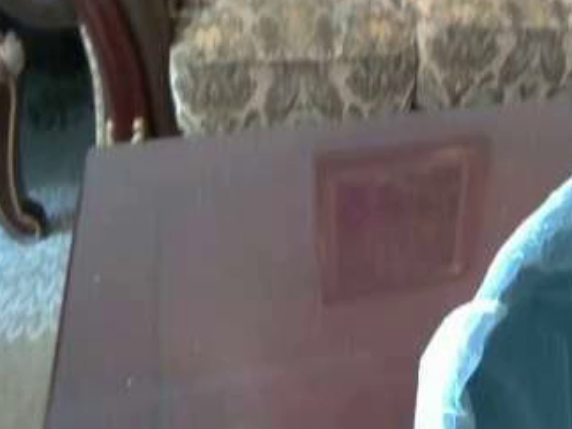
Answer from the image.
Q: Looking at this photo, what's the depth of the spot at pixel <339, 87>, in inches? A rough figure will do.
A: It's about 50in away.
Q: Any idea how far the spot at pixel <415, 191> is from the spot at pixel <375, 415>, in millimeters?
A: They're about 314mm apart.
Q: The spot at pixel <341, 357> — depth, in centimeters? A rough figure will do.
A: Somewhere near 60cm.
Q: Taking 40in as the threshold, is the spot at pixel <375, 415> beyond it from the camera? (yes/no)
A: no
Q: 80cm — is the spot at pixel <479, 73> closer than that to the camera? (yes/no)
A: no
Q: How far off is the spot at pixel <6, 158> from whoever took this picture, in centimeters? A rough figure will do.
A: 147cm or so.
